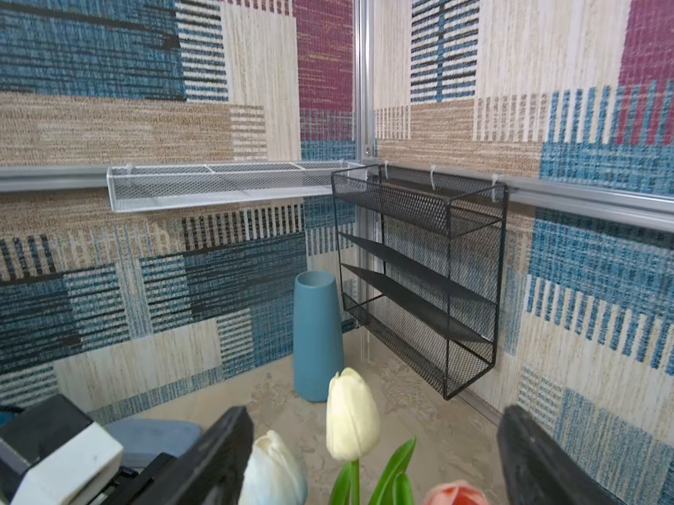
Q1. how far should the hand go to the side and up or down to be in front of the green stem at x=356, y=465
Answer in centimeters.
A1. Left 1.3 centimeters and down 11.7 centimeters

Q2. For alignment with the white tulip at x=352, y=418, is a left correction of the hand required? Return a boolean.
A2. True

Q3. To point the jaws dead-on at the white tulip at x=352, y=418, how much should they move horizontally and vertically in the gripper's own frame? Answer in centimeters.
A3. Left 1.4 centimeters and down 8.2 centimeters

